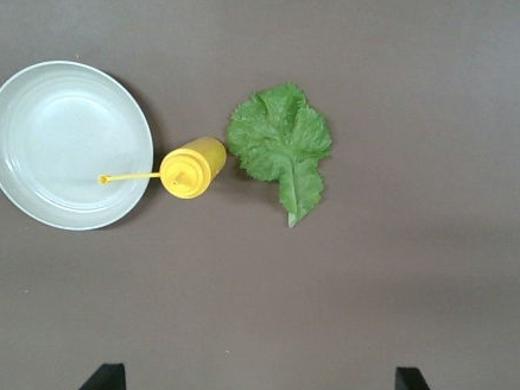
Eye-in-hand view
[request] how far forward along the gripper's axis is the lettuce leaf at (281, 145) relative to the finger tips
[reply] Roughly 402 mm ahead of the tips.
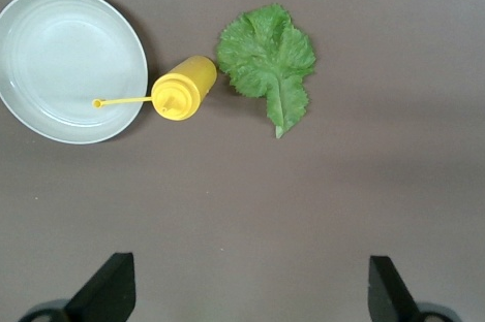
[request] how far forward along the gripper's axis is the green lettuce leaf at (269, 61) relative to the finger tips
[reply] Roughly 359 mm ahead of the tips.
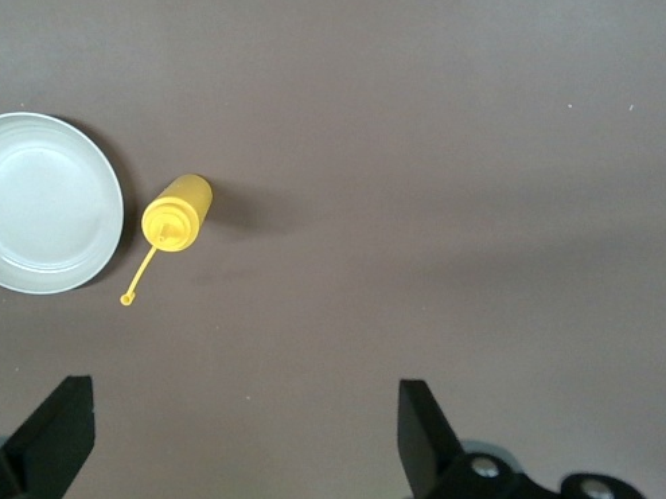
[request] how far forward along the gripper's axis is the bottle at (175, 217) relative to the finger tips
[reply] Roughly 263 mm ahead of the tips.
